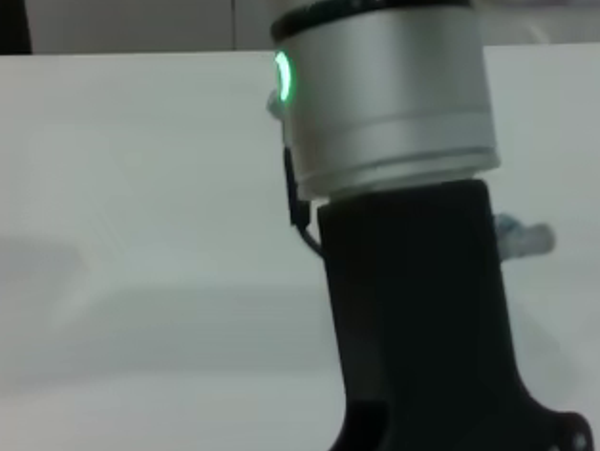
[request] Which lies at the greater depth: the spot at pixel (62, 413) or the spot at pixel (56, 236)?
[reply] spot at pixel (56, 236)
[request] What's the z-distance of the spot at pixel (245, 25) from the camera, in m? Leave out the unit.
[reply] 1.881
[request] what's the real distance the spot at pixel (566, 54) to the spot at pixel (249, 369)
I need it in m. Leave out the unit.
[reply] 0.371
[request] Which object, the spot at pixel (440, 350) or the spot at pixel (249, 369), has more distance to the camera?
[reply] spot at pixel (249, 369)
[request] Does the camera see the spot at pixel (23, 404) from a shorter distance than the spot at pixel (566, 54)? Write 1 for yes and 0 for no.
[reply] 1
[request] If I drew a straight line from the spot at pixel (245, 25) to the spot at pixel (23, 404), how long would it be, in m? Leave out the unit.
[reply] 1.493
